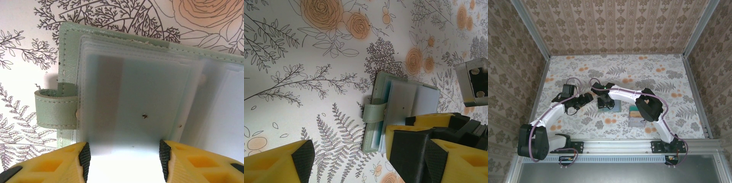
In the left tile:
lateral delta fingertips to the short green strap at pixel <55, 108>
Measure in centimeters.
Left by 4.1 cm
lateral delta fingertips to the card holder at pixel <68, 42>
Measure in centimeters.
Left by 3.1 cm
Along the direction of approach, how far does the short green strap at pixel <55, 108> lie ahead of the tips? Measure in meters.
About 0.005 m
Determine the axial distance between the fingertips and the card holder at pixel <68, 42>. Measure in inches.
About 0.6 in
